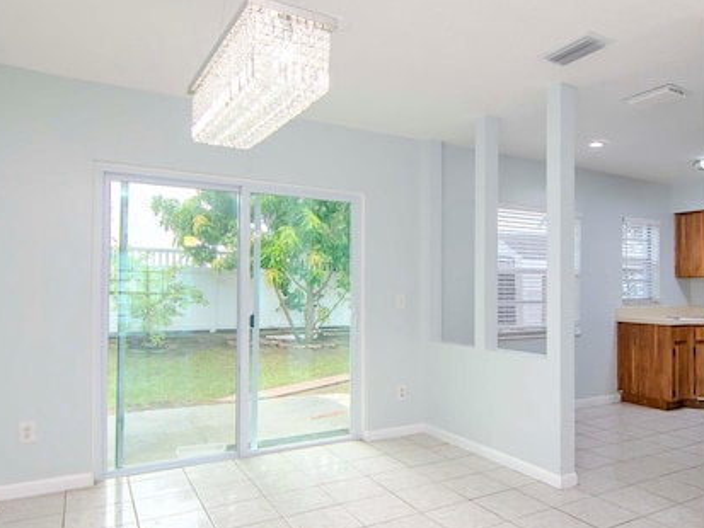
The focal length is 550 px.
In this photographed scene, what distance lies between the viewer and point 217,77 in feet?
7.22

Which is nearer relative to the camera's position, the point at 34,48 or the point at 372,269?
the point at 34,48

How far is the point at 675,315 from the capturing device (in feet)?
19.8

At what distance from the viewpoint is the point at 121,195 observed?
152 inches

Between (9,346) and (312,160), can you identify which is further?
(312,160)

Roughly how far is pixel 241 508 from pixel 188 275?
1637mm

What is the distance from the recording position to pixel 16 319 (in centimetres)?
350

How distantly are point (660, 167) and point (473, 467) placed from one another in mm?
3810

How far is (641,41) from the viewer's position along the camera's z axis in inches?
107

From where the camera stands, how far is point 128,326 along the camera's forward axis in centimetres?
386

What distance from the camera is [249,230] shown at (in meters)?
4.18

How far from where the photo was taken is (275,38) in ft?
6.16

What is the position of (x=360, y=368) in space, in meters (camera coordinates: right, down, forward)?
(0.08, 0.87, 4.51)

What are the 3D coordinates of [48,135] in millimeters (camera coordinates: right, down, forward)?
(-1832, -784, 3600)

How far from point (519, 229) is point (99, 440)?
4020 mm

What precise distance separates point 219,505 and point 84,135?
2.43m

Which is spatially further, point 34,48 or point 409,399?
point 409,399

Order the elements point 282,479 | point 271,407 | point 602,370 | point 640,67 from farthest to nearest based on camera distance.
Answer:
point 602,370, point 271,407, point 282,479, point 640,67

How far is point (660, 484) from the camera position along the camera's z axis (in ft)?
10.7

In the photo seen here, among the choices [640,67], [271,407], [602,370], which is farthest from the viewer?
[602,370]

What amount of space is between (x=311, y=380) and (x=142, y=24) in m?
2.69

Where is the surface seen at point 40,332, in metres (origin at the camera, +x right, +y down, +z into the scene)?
(-1.87, 0.42, 3.55)

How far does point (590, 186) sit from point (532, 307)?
153 centimetres
